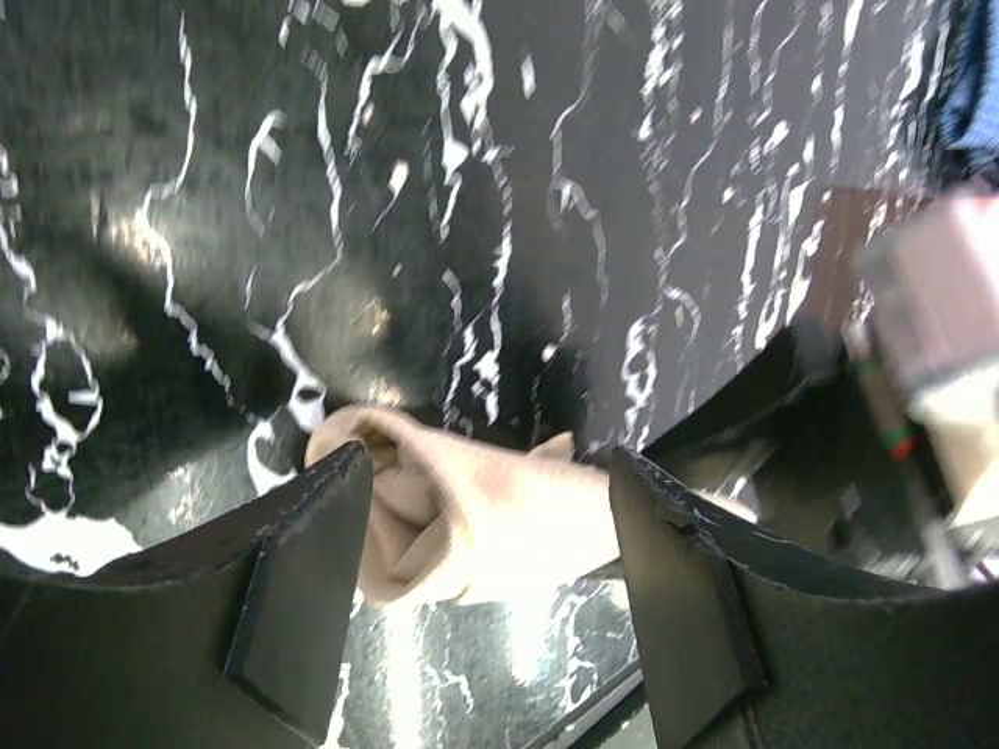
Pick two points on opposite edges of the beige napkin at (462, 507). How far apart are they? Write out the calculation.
Real size ≈ 4.7 cm
Edge pixels: (461, 437), (464, 602)
Size in the image = sqrt((464 - 461)^2 + (602 - 437)^2) = 165 px
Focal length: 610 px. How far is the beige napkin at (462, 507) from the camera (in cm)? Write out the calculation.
Distance = focal length * real size / size in the image = 610 * 4.7 / 165 = 17.4 cm
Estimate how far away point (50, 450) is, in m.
0.130
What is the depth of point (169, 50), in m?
0.128
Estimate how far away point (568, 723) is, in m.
0.314
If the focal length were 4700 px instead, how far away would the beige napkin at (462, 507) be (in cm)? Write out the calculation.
Distance = focal length * real size / size in the image = 4700 * 4.7 / 165 = 133.9 cm
